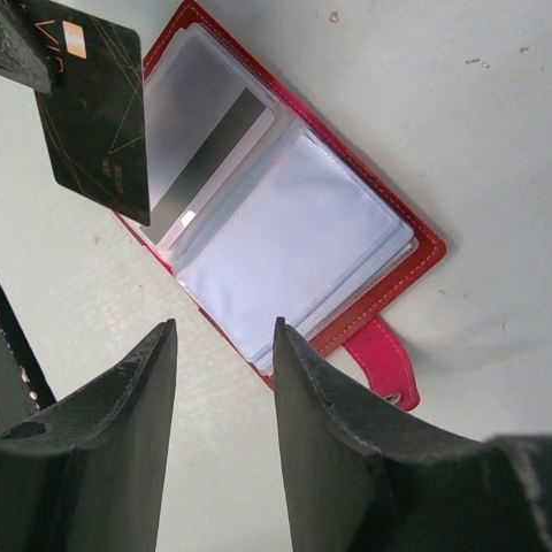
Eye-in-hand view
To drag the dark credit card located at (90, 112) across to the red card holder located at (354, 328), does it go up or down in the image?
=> down
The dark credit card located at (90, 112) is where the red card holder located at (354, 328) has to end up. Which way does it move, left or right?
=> left
